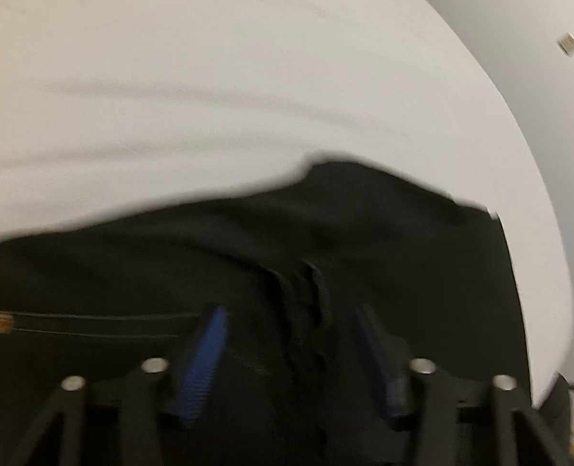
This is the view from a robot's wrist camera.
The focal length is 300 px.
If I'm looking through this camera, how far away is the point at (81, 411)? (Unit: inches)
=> Roughly 2.1 inches.
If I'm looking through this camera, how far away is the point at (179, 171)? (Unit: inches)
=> Roughly 6.7 inches.
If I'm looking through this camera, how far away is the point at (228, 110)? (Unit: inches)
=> Roughly 7.9 inches.
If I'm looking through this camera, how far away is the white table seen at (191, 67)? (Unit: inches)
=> Roughly 7.8 inches.
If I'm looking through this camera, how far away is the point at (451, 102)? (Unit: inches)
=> Roughly 14.1 inches.
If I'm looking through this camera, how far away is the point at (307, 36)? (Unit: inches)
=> Roughly 10.8 inches.
